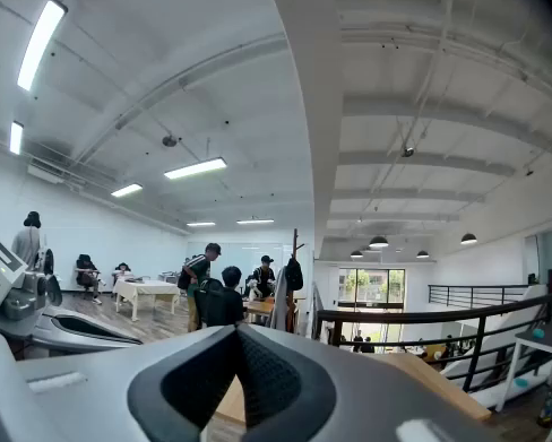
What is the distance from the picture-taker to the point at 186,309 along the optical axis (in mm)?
3932

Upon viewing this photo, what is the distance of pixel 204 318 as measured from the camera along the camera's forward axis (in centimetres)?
161.2

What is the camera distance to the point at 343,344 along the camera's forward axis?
1132 millimetres

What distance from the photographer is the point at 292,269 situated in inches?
58.28

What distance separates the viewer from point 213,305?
1548 mm

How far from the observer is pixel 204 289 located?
1659 mm

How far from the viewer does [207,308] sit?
61.96 inches

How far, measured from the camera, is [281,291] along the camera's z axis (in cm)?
153.2

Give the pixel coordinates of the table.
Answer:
(433,374)
